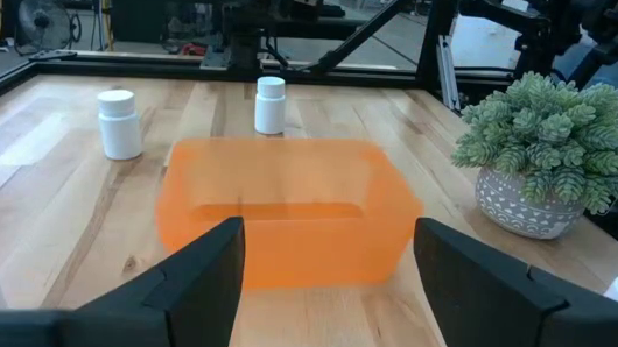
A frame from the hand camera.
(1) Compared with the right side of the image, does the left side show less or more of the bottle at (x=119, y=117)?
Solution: more
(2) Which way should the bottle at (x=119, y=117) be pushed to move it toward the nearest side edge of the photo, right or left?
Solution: left
